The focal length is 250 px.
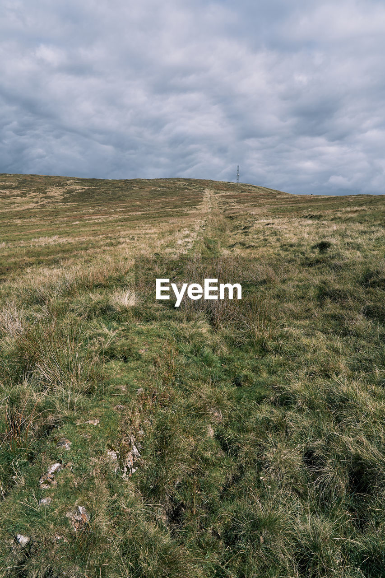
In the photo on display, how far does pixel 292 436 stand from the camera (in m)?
3.58

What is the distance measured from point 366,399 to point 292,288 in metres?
5.58

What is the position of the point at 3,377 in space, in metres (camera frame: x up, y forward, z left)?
(-1.51, 4.29, 3.23)

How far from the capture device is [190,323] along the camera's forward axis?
264 inches

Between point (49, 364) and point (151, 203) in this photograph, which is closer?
point (49, 364)

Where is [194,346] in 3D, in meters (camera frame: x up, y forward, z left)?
(-1.36, 5.95, -0.04)

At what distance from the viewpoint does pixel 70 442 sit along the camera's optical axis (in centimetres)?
319

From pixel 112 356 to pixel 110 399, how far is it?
1.32 metres

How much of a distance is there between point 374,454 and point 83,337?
5383 mm

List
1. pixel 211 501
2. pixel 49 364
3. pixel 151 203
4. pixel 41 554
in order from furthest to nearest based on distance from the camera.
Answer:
pixel 151 203
pixel 49 364
pixel 211 501
pixel 41 554

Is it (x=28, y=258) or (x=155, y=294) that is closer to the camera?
(x=155, y=294)

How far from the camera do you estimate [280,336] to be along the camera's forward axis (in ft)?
20.4

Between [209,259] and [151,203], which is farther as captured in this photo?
[151,203]

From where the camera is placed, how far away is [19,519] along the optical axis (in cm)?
238

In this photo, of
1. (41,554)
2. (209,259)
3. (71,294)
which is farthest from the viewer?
(209,259)

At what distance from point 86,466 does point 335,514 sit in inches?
111

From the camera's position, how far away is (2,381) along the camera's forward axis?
4.16 metres

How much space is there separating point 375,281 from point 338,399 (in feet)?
20.3

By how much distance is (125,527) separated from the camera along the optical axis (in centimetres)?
257

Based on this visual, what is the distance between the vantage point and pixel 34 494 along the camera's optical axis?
8.39 feet

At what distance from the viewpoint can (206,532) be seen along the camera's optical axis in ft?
8.76

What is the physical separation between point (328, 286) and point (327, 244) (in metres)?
6.90

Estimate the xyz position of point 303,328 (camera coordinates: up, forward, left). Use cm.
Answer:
(-104, 659, -291)
